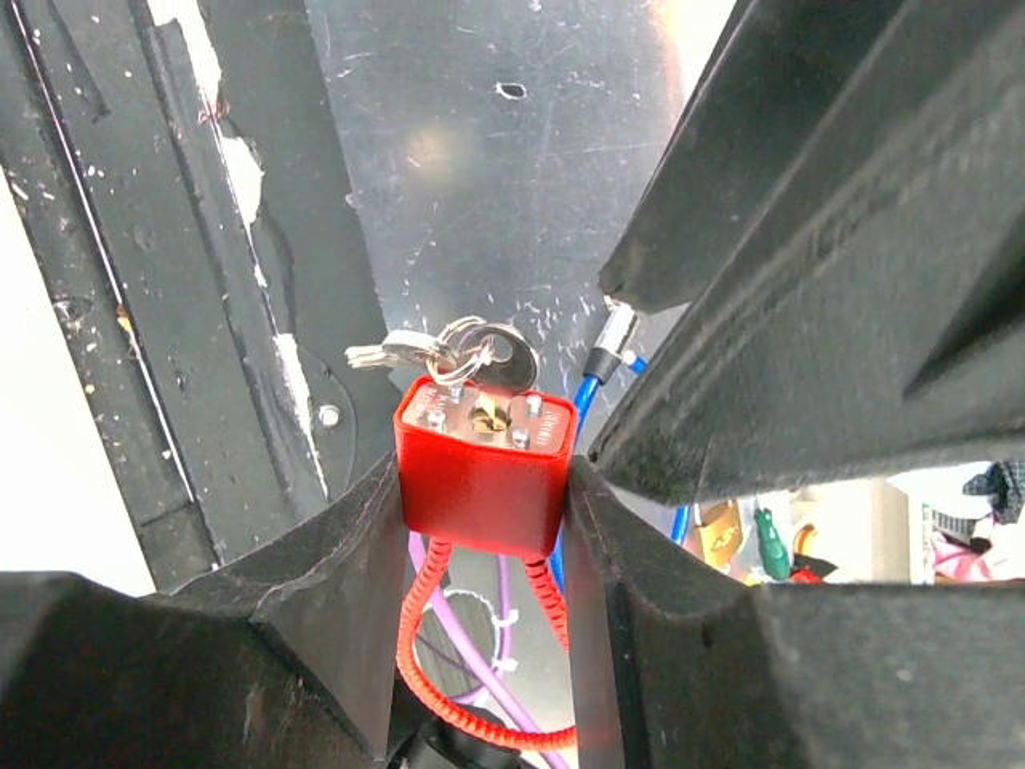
Query: Looking at the picture, what's the actual width of the small red padlock @ x=482, y=487?
(A) 32 mm (B) 64 mm
Result: A
Query: How far does the small metal key @ x=414, y=348 lie from the point of view of this shot?
(A) 1060 mm (B) 508 mm (C) 117 mm (D) 243 mm
Result: C
Query: What's the straight distance from the small metal key @ x=414, y=348 over to the small red padlock @ x=482, y=487?
(A) 48 mm (B) 29 mm (C) 79 mm (D) 131 mm
Result: B
Query: From this vantage point, how far off is the small red padlock @ x=482, y=487?
(A) 238 mm (B) 118 mm (C) 478 mm (D) 962 mm
Result: B
